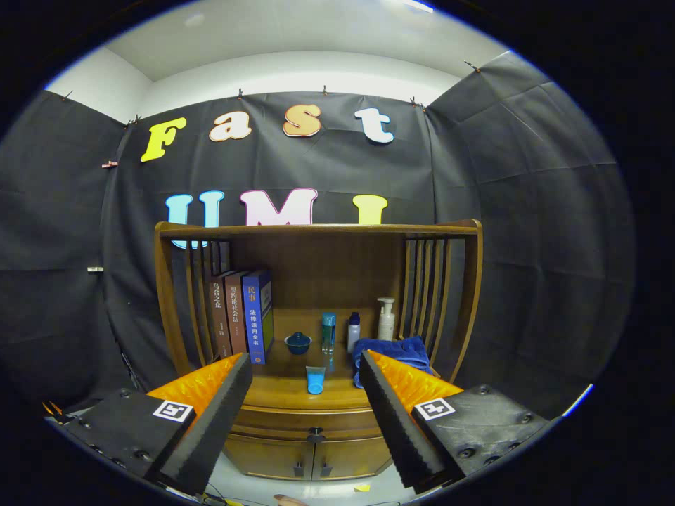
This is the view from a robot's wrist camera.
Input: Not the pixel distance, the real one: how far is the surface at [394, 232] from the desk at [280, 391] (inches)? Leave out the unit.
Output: 16.9
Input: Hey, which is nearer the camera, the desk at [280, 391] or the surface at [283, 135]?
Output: desk at [280, 391]
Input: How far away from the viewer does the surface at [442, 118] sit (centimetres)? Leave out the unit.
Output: 104.1
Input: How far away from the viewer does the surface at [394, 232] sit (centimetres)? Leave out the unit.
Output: 35.4
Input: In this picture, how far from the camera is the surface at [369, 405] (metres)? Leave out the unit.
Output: 0.353
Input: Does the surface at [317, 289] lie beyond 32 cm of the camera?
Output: yes
